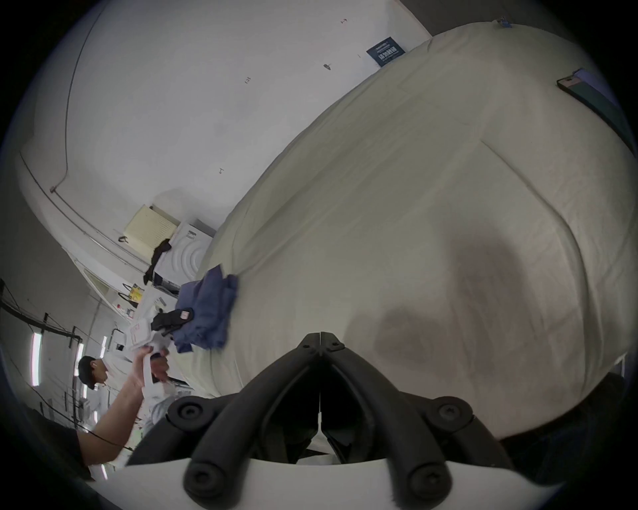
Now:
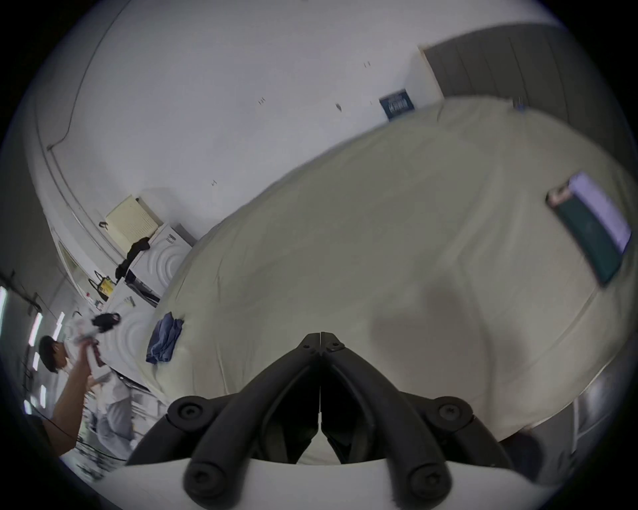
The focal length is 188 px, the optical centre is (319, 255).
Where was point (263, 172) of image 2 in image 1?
[267, 147]
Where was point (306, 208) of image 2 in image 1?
[308, 157]
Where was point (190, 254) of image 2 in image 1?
[212, 244]
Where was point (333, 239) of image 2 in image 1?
[336, 169]
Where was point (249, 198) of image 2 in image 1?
[259, 177]
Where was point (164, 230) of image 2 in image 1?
[183, 228]
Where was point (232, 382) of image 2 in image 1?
[240, 351]
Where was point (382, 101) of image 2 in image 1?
[370, 51]
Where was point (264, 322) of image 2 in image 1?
[270, 274]
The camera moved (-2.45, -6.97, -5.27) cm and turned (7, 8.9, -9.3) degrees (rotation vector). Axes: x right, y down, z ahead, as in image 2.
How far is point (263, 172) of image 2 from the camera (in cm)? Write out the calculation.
Same point in image 1: (267, 147)
Lens distortion: too large to triangulate
Estimated depth ≈ 112.1 cm
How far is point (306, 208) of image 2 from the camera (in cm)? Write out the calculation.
Same point in image 1: (308, 157)
Lens distortion: too large to triangulate
Estimated depth ≈ 51.1 cm
